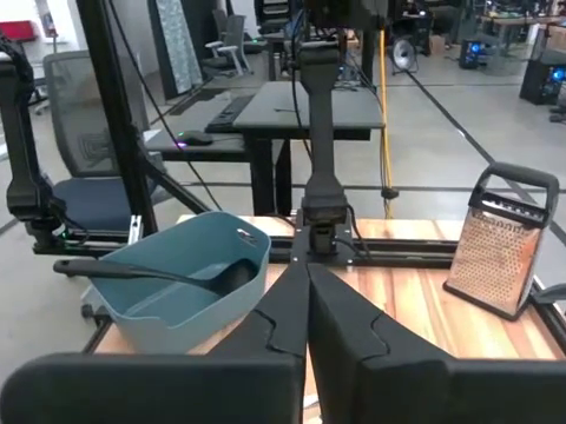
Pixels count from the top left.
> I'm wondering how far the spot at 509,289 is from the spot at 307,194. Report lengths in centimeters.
37 cm
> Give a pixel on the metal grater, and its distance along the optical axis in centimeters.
505,240, 60 cm
